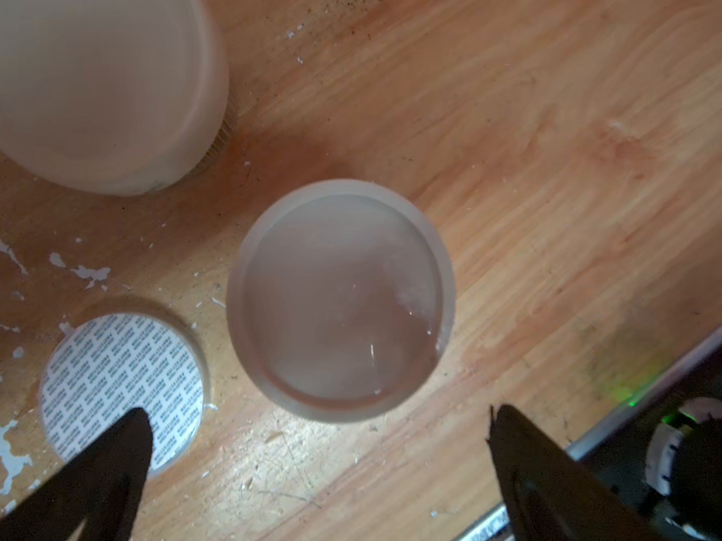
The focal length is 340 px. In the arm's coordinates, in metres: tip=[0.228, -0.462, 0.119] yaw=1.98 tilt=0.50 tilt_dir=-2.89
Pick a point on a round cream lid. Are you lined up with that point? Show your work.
Round cream lid: pixel (338, 300)
Spot straight below the gripper: (310, 376)
Gap right in the picture ≈ 0.011 m
Gap up in the picture ≈ 0.027 m
Picture right, in the arm's axes = (cos(yaw), sin(yaw)) = (cos(1.98), sin(1.98)) = (-0.398, 0.917)
Picture up, in the arm's axes = (-sin(yaw), cos(yaw)) = (-0.917, -0.398)
Move = gap right * picture right + gap up * picture up = 0.011 * (-0.398, 0.917) + 0.027 * (-0.917, -0.398) = (-0.029, -0.001) m
Goal = tip + move = (0.228, -0.462) + (-0.029, -0.001) = (0.199, -0.463) m
Length of the move = sqrt((-0.029)^2 + (-0.001)^2) = 0.029 m
Lined up (within 0.02 m)? 0.029 >= 0.02, so no
